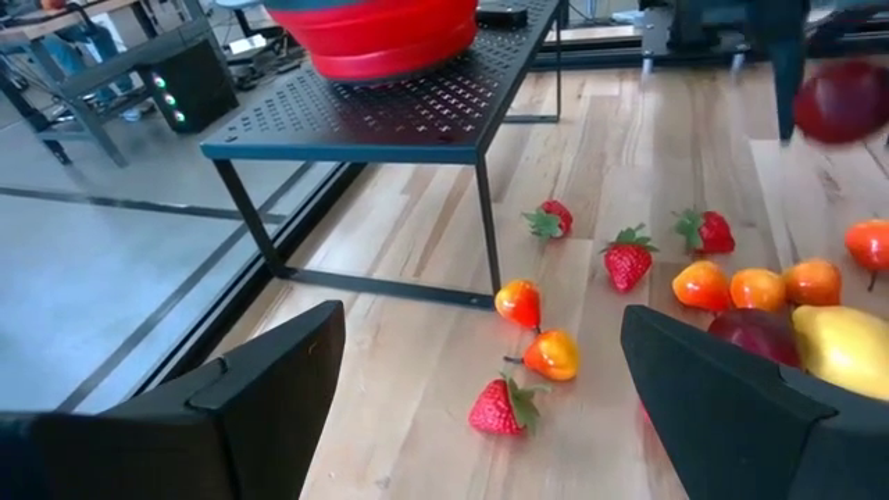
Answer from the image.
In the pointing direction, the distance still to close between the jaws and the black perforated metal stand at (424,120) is 21.1 centimeters.
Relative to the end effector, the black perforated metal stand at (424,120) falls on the left.
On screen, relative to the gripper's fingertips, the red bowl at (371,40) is higher.
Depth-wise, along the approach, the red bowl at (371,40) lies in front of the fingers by 25.1 centimeters.
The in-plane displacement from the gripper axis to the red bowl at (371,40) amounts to 6.5 centimeters left and 8.9 centimeters up.
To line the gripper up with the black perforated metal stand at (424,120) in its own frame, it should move 2.6 centimeters left and 3.7 centimeters up.
